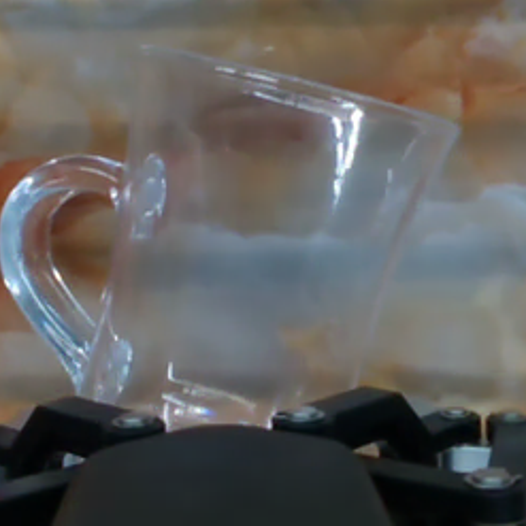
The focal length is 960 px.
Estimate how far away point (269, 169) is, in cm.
30.7
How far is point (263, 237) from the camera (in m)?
0.31
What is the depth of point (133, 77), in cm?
31.0
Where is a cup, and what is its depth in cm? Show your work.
Location: (267, 186)
Endpoints: (24, 180), (382, 296)
Size in pixels = √((382 − 24)² + (296 − 180)²) = 376 px
True size ≈ 12.0 cm
Depth = focal length × true size / size in pixels = 960 × 12.0 / 376 = 30.6 cm
